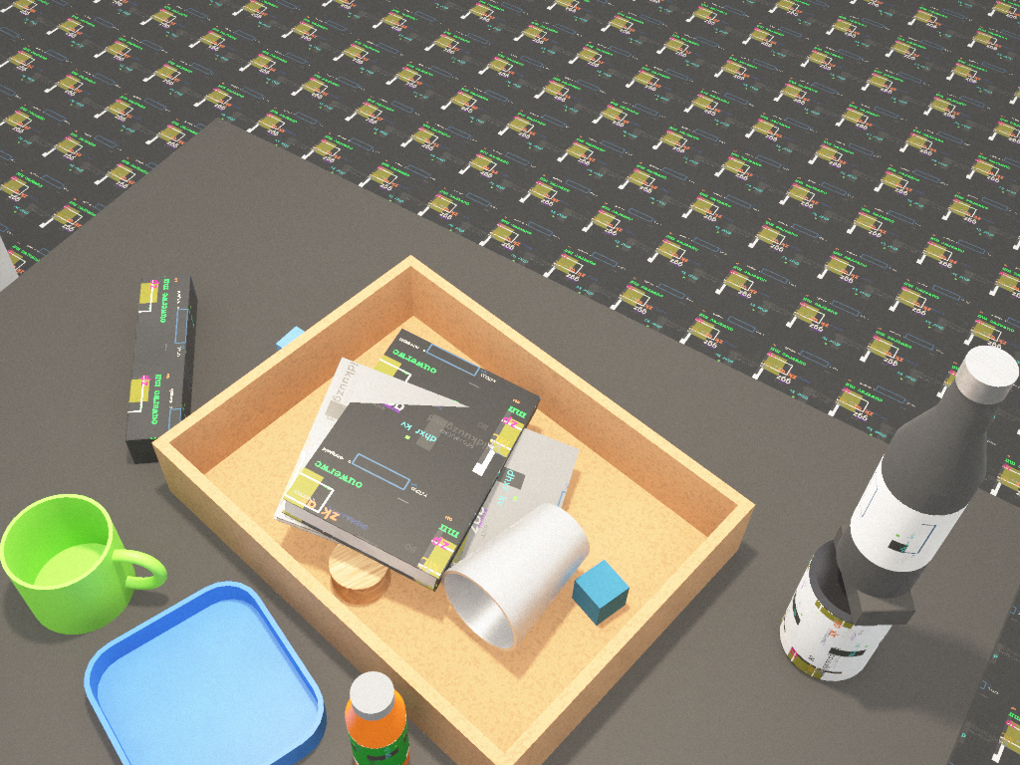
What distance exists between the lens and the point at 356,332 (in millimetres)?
1079

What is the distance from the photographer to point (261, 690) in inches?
35.53

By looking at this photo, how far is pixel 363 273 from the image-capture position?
1.178 m

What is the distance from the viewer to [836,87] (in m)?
2.838

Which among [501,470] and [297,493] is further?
[501,470]

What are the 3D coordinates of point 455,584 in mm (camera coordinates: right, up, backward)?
(-43, -161, -920)

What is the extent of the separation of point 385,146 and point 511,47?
0.482 meters

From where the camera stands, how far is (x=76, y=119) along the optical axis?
268.0 centimetres

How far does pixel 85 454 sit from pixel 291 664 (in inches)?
11.33

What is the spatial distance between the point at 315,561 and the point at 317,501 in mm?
84

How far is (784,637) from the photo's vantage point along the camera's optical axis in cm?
93.0

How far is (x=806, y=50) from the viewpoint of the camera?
9.597ft

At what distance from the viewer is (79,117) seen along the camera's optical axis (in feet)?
8.809

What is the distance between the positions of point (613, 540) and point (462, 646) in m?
0.162

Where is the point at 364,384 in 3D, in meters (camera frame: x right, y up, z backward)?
(-0.125, -0.002, -0.983)

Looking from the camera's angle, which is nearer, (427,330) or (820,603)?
(820,603)

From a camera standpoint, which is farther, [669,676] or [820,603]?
[669,676]
